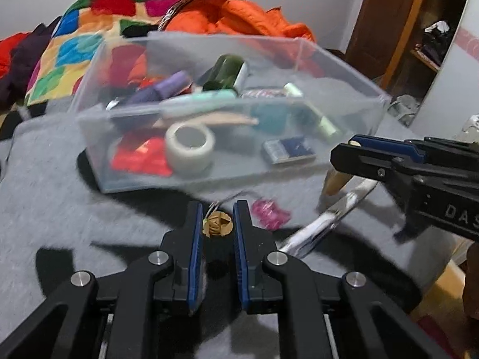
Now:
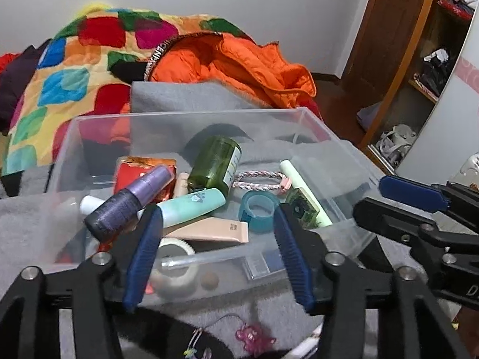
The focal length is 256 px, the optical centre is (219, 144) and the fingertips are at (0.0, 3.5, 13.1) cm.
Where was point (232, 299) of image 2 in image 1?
[246, 181]
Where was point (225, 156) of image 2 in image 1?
[235, 67]
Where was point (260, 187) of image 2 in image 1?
[267, 96]
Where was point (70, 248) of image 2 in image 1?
[93, 149]
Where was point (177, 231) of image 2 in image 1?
[195, 118]
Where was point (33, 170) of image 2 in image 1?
[58, 99]
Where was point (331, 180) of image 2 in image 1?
[334, 103]
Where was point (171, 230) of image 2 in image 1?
[190, 117]
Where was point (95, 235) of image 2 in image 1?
[119, 127]
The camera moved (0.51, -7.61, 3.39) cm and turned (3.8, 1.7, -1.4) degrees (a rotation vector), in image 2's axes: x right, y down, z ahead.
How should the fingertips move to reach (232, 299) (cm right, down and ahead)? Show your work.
Same point in image 1: (246, 181)
Lens distortion: too large to triangulate
Estimated depth ≈ 17.1 cm
Right of the camera ≈ 1.0 cm
Down from the camera ≈ 11.9 cm
Offset = (right, down, depth) - fingertips = (1.0, 11.9, 17.1) - (0.0, 3.5, 13.1) = (1.0, 8.4, 4.0) cm
Between the fingers? no
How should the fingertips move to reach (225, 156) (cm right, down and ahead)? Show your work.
Same point in image 1: (235, 67)
Lens distortion: small
Corrected for the turn = (235, 67) rotated by (-3.8, -1.7, 1.4) degrees = (229, 86)
Parallax in y = 86 - 156 = -70 px
Pixels from centre = 86 - 144 = -58 px
Depth = (focal length * move down - pixels from centre * move ahead) / parallax = (256 * (-7.61) - (-58) * 3.39) / (-70) = (-1948.16 - (-196.62)) / (-70) = -1751.54 / (-70) = 25.0 cm
Right of the camera = (x - centre x) * depth / focal length = (225 - 219) * 25.0 / 256 = 0.6 cm
Down from the camera = (y - centre y) * depth / focal length = (156 - 144) * 25.0 / 256 = 1.2 cm
Offset = (right, down, depth) - fingertips = (0.6, 1.2, 25.0) - (0.0, 3.5, 13.1) = (0.6, -2.3, 11.9) cm
Between the fingers? no
